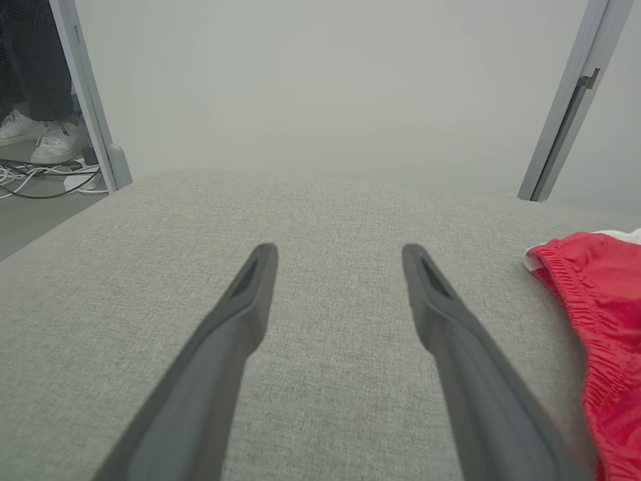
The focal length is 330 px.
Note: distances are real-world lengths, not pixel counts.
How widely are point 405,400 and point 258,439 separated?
0.258 feet

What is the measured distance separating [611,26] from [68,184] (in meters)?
1.601

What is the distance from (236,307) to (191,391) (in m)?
0.022

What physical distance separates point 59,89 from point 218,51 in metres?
1.039

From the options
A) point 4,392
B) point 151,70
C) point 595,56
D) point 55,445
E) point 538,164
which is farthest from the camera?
point 151,70

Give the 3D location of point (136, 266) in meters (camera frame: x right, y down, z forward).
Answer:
(-0.147, 0.021, 0.276)

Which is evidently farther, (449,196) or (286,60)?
(286,60)

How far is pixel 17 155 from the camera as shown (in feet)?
4.618

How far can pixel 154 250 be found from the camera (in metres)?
0.293

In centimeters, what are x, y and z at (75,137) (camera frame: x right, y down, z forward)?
(-102.5, -43.5, 143.0)

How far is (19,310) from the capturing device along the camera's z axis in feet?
0.794

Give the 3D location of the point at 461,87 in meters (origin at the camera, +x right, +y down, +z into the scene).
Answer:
(0.264, -0.288, 0.584)

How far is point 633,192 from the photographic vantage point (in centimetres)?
60.2

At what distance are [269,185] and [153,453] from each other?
1.248 ft

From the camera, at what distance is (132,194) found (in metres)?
0.405

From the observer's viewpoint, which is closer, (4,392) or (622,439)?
(622,439)

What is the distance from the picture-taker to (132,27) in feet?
2.246

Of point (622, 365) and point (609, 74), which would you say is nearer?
point (622, 365)

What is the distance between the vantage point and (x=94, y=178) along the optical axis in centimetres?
127.4

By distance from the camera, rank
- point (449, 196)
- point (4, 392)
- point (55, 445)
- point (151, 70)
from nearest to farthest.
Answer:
1. point (55, 445)
2. point (4, 392)
3. point (449, 196)
4. point (151, 70)

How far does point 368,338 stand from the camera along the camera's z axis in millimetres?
211

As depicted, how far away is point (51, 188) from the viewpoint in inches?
48.81

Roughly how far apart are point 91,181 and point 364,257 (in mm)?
1348
